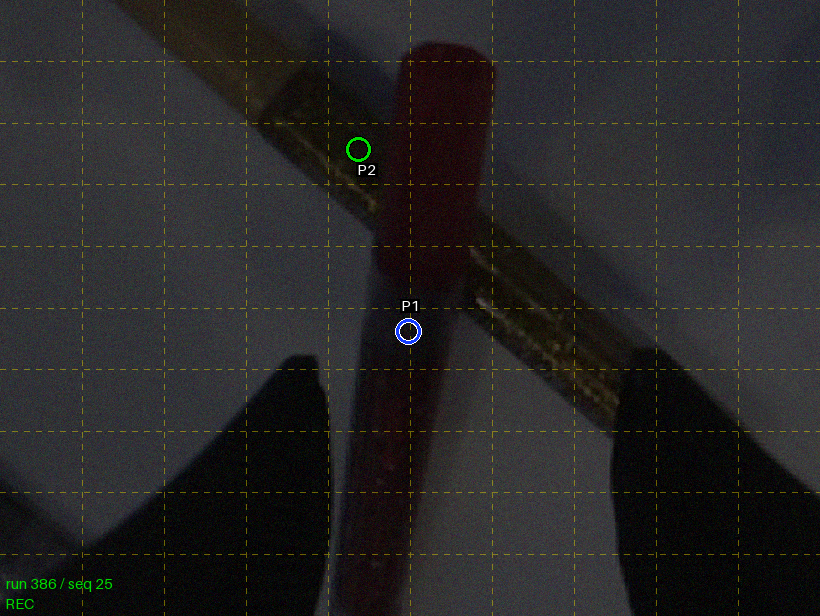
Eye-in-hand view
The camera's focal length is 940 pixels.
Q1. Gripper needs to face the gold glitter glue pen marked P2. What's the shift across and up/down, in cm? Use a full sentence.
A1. To center the gold glitter glue pen marked P2 on the tool axis, the gripper moves 1.6 centimeters left and 1.8 centimeters up.

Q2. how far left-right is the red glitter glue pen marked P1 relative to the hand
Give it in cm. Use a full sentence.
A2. The arm's lateral step to align the jaws with the red glitter glue pen marked P1 is 0.8 centimeters left.

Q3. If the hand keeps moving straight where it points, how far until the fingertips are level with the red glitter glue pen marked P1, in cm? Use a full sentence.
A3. The approach depth from the fingertips to the red glitter glue pen marked P1 is about 1.9 centimeters.

